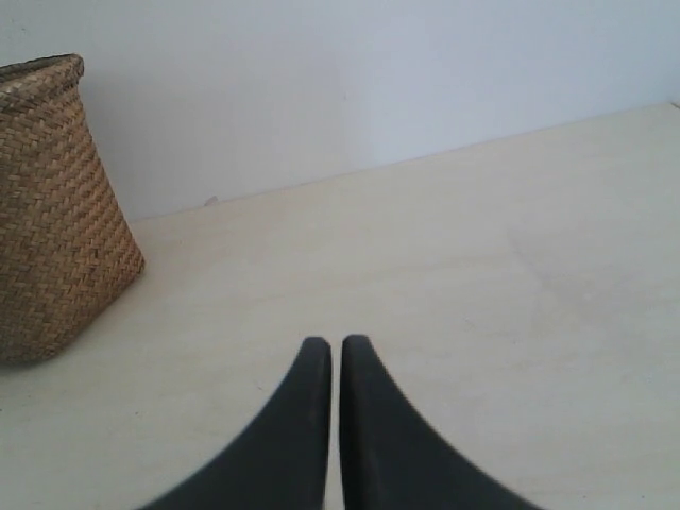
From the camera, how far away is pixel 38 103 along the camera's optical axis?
1.508ft

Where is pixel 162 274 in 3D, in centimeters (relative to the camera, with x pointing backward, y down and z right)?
(-59.0, 4.7, -19.7)

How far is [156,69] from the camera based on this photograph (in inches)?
24.85

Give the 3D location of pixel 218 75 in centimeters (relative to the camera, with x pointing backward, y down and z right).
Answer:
(-63.8, -19.1, -14.4)

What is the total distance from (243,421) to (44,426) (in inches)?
6.79

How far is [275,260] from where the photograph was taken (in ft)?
1.824

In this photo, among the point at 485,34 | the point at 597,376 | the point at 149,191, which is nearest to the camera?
the point at 597,376

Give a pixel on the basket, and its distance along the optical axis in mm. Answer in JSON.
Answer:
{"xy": [53, 213], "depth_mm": 472}

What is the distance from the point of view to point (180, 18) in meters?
0.601

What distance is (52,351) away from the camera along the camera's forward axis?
19.28 inches

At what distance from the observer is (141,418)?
399mm

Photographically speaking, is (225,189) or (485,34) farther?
(225,189)

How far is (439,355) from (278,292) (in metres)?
0.181

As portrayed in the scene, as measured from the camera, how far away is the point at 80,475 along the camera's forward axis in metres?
0.365

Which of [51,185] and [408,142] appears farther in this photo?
[408,142]

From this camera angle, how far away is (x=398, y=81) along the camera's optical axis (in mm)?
650

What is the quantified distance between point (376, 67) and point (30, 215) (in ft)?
1.337

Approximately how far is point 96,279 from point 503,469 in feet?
1.335
